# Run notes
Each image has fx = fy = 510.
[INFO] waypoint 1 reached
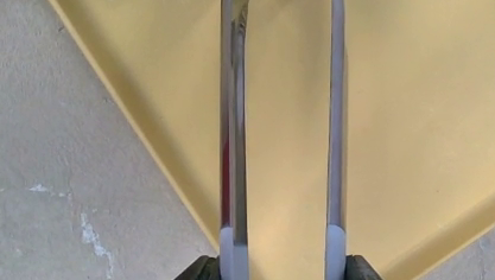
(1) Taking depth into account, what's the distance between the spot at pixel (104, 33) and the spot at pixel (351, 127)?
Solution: Roughly 11.1 cm.
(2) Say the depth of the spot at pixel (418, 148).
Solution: Roughly 23.4 cm.
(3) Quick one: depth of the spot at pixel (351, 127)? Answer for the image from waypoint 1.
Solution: Roughly 22.9 cm.
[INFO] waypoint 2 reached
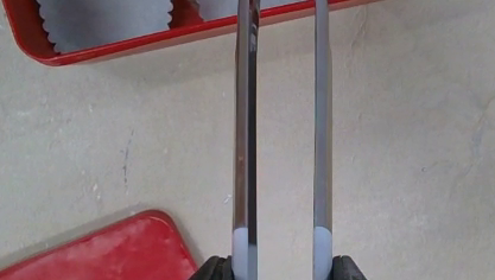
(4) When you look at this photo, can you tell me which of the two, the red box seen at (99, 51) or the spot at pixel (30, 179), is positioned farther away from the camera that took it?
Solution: The spot at pixel (30, 179).
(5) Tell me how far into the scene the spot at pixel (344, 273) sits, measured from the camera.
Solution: Roughly 11.7 cm.
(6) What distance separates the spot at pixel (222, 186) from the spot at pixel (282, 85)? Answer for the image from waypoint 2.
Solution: Roughly 6.6 cm.
